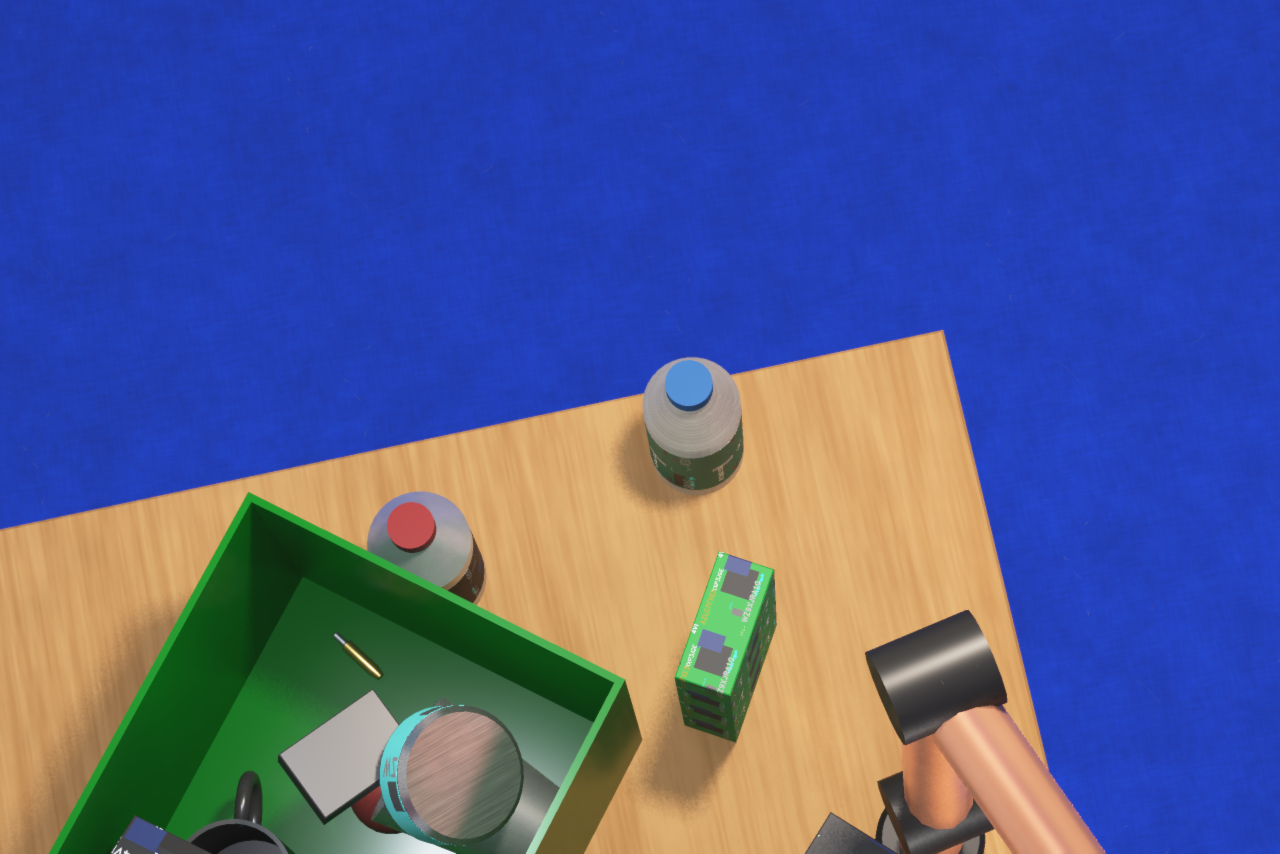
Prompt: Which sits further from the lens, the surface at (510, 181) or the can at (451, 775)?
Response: the surface at (510, 181)

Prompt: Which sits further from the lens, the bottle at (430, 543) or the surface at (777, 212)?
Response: the surface at (777, 212)

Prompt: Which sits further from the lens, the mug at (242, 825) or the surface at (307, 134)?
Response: the surface at (307, 134)

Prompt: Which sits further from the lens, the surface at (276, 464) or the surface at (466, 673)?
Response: the surface at (276, 464)

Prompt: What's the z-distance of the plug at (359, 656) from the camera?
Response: 2.2m

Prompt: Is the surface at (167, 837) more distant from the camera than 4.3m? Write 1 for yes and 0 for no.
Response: 0

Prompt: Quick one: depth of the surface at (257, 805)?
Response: 2.2m

